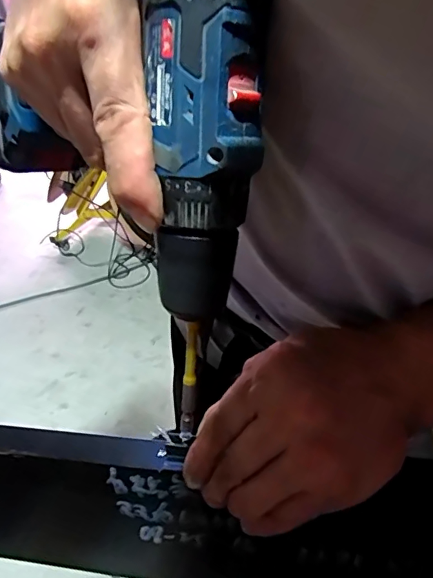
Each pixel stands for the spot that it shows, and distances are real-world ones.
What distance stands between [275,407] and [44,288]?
7.730ft

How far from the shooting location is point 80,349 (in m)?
1.916

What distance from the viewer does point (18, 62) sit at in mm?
215

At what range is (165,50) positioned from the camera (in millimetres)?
188

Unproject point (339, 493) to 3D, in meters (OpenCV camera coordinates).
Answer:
(0.057, 0.094, 0.214)

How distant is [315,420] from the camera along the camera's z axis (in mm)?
208

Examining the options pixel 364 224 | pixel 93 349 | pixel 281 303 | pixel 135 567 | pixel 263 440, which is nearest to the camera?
pixel 263 440

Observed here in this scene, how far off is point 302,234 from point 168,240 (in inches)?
3.62

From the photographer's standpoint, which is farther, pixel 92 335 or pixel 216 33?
pixel 92 335

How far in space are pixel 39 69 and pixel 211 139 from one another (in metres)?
0.084

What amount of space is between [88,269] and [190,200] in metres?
2.349

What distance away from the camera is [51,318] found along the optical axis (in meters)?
2.122

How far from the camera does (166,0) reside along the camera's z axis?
0.599 ft

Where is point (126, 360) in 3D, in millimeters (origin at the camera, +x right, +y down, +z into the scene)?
(-347, 279, 1838)

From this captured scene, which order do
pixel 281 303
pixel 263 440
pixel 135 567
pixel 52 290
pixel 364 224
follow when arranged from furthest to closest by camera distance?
pixel 52 290, pixel 135 567, pixel 281 303, pixel 364 224, pixel 263 440

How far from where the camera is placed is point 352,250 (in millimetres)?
263

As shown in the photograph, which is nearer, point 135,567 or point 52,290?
point 135,567

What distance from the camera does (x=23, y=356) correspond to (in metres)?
1.925

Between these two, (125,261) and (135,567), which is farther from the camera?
(125,261)

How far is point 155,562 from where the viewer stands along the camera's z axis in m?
0.989

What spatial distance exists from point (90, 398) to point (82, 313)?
568 millimetres

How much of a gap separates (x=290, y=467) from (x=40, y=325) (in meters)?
2.050

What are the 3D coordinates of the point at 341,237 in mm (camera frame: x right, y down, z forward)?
(70, -29, 260)
